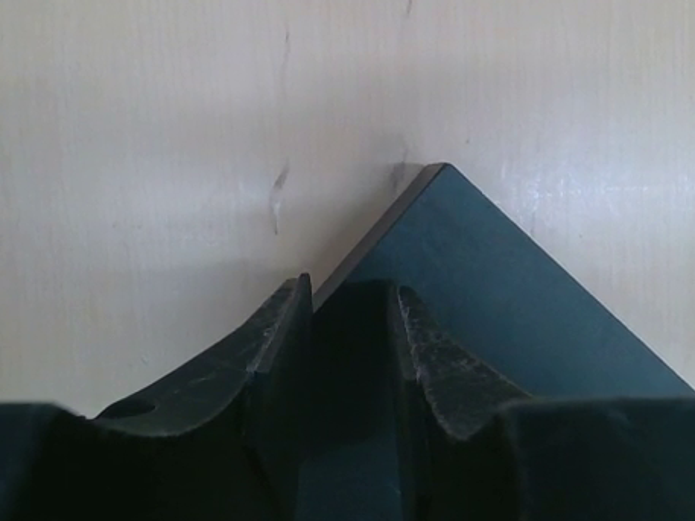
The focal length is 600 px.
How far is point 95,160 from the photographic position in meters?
0.167

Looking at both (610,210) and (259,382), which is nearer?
(259,382)

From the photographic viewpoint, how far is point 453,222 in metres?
0.156

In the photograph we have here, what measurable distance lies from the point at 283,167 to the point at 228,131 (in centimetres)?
1.8

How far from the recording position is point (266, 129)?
0.553ft

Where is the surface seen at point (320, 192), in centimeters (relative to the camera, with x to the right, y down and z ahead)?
(-0.8, -2.0, 17.2)

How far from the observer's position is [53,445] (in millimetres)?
40

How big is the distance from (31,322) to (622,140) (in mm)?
181

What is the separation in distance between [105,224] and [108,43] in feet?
0.164

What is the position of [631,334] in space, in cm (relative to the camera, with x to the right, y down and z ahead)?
(8.2, 2.1, 16.8)

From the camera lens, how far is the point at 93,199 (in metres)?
0.168

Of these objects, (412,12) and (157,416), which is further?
(412,12)

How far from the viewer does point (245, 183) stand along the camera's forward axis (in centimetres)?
17.0

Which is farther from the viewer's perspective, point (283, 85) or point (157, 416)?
point (283, 85)

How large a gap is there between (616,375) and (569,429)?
0.497 ft

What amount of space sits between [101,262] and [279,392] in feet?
0.302

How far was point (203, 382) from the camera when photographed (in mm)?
88

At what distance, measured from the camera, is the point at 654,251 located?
181mm

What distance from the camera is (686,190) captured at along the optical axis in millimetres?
179

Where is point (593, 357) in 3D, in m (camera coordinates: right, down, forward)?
(0.070, 0.027, 0.166)

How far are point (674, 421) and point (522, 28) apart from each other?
0.161 meters
